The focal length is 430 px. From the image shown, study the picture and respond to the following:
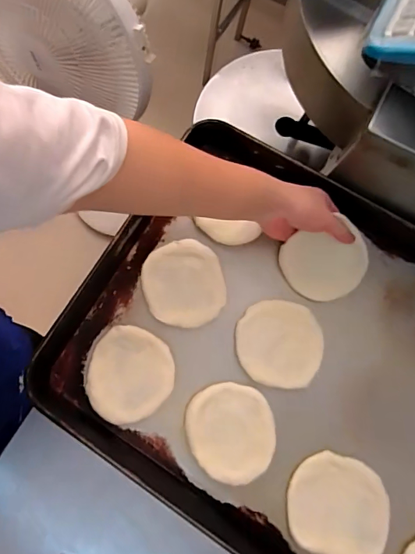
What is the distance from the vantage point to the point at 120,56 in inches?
21.11

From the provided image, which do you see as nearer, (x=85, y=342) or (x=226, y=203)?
(x=226, y=203)

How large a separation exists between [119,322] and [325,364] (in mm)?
256

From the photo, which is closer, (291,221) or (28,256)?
(291,221)

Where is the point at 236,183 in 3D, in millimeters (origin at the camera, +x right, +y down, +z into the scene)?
(30, -101, 449)

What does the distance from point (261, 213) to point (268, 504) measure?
317 millimetres

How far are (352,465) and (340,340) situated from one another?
13.3 cm

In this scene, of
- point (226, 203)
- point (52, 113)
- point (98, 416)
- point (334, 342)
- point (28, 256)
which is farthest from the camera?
point (28, 256)

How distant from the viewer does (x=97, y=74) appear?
1.869ft

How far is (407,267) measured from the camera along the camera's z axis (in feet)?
1.89

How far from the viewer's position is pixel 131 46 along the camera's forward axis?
520mm

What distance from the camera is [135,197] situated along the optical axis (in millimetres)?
398

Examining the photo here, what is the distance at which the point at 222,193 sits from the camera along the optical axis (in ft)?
1.47

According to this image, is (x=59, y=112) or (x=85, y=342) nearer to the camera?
(x=59, y=112)

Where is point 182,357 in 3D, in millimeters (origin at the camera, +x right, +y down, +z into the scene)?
(-32, 93, 526)

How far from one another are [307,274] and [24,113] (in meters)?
0.40

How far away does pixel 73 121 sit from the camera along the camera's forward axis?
11.67 inches

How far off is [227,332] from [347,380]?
154 mm

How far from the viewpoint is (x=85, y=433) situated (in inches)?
18.59

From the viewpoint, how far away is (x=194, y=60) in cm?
134.0

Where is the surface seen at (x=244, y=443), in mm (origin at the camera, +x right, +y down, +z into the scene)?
(39, 181, 514)

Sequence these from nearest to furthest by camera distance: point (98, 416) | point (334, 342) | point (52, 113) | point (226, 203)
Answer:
point (52, 113) < point (226, 203) < point (98, 416) < point (334, 342)

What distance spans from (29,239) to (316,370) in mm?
852
